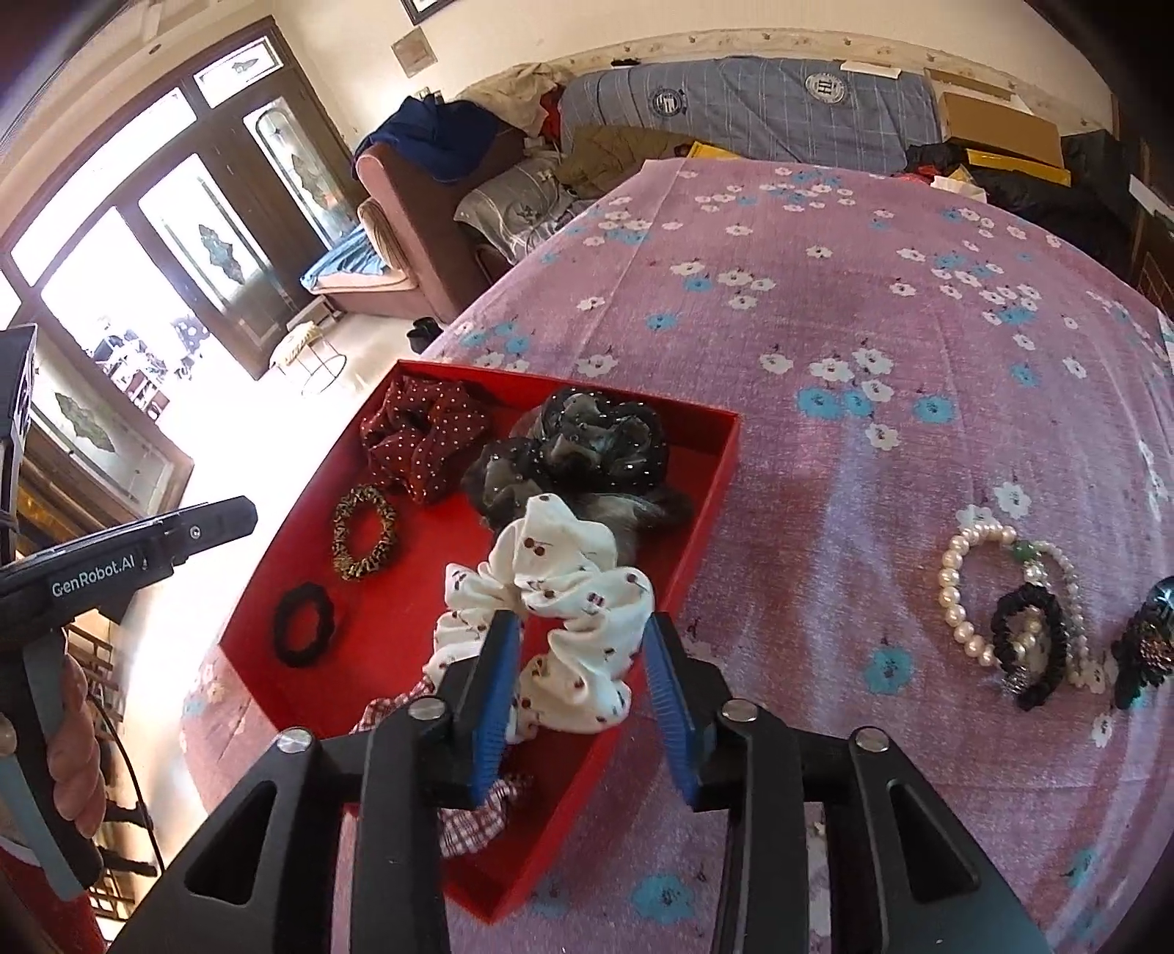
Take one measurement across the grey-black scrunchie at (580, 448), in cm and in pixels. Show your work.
True size ≈ 9.5 cm
Opposite edges: (487, 444), (687, 497)
Apparent size = √((687 − 487)² + (497 − 444)²) = 207 px
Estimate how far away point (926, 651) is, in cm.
14.2
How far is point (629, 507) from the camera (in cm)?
18.4
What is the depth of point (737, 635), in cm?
17.5
